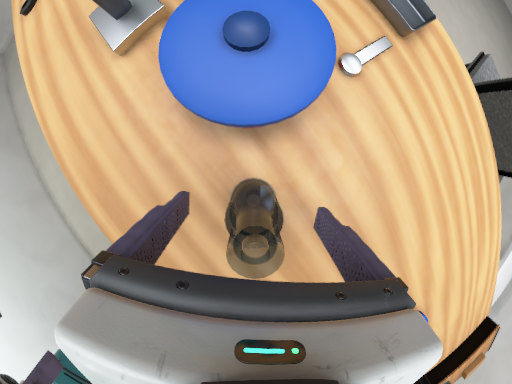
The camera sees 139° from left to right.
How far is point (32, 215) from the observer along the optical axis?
0.821m

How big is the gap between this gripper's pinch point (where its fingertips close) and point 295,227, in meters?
0.138

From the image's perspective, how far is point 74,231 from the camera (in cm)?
110.9

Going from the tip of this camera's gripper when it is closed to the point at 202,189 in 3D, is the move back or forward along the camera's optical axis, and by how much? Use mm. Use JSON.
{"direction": "forward", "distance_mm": 100}

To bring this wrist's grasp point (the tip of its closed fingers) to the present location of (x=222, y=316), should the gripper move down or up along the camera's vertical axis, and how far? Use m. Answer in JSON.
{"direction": "down", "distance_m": 0.020}

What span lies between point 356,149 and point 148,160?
0.325 metres

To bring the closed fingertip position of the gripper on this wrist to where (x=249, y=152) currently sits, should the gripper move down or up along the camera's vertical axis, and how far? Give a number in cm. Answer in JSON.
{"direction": "up", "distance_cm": 7.5}

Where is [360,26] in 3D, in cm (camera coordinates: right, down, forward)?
(18.0, -28.5, 25.1)

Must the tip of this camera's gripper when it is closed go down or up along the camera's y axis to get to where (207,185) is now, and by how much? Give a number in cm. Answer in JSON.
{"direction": "up", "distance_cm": 2.8}

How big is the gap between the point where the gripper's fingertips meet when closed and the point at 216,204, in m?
0.120

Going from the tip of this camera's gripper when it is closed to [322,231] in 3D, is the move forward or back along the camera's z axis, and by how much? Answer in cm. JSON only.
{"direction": "back", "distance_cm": 2.3}

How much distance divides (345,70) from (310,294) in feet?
1.040

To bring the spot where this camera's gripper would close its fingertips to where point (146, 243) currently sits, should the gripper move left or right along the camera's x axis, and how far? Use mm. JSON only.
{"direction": "left", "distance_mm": 61}

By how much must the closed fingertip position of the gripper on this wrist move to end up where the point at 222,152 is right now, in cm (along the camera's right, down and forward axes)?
(-4.6, -7.5, 8.9)

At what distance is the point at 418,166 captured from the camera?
306 mm

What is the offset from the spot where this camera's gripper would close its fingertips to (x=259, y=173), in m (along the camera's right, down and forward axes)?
(0.008, -0.045, 0.097)

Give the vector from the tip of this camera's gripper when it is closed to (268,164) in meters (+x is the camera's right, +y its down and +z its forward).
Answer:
(0.021, -0.058, 0.094)

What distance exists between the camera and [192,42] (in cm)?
16.2

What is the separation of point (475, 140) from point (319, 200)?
0.448 metres

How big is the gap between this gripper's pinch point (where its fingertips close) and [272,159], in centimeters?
11.6
